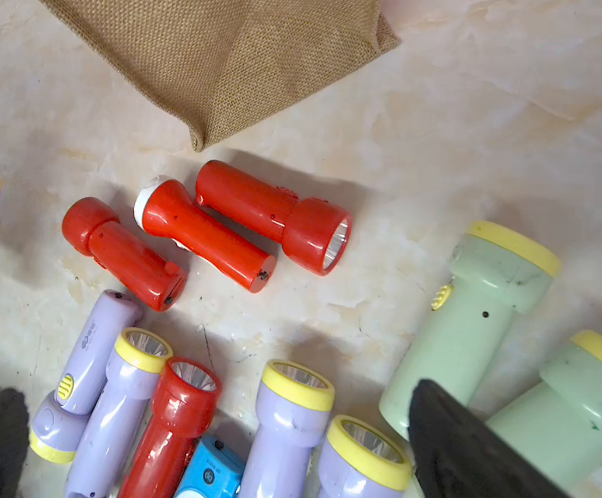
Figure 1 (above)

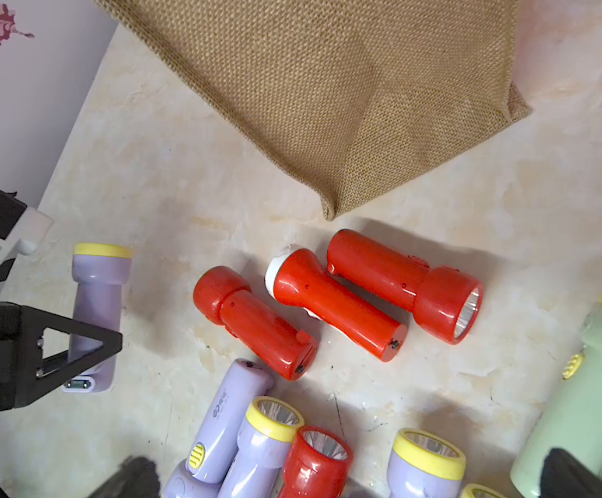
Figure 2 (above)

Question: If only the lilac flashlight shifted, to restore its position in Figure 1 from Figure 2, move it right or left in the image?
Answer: left

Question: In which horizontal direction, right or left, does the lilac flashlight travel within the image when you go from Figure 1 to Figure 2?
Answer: right

